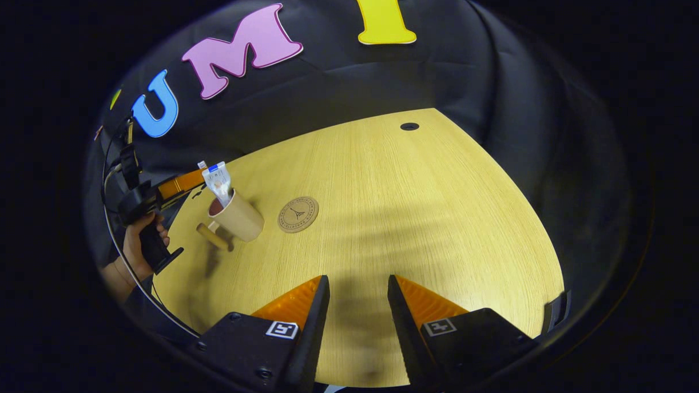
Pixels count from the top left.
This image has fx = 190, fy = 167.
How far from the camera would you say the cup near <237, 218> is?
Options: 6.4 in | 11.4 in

11.4 in

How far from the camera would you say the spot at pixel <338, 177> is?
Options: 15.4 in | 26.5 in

15.4 in

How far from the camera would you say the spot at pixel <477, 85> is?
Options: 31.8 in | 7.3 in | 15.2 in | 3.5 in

15.2 in

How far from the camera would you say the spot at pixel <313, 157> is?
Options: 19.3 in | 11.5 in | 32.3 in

19.3 in

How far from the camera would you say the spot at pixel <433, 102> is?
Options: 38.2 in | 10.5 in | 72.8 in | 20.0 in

20.0 in

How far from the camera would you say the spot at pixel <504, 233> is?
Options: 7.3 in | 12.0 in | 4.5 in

7.3 in

